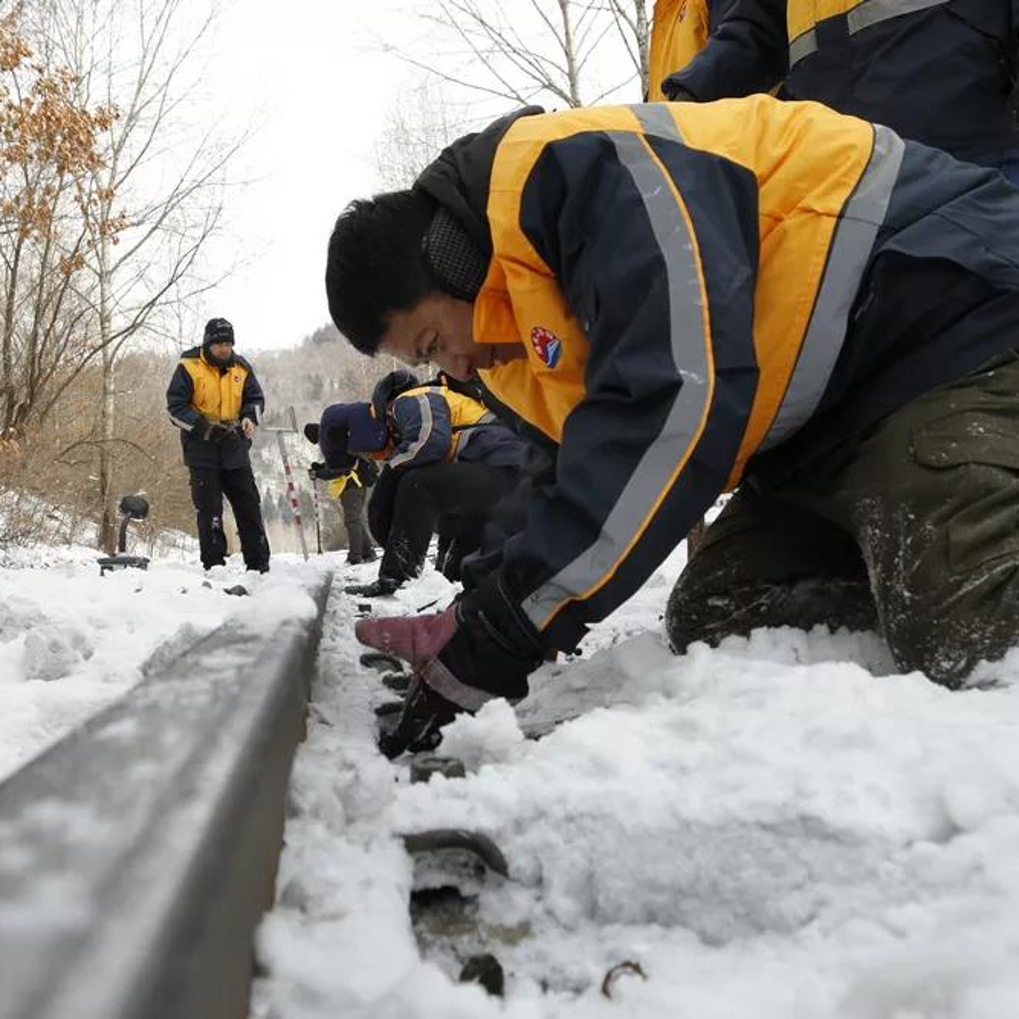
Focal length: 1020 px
Out of point (650,816) and the navy and orange jacket @ (723,312), the one further from the camera is the navy and orange jacket @ (723,312).
Out of point (857,190) and point (764,524), the one further from the camera is point (764,524).
Out of the reflective silver stripe on jacket @ (682,407) and point (394,225), the one further from the camera is point (394,225).
The black glove on raised hand @ (456,662) lies at roughly 109 cm from the camera.
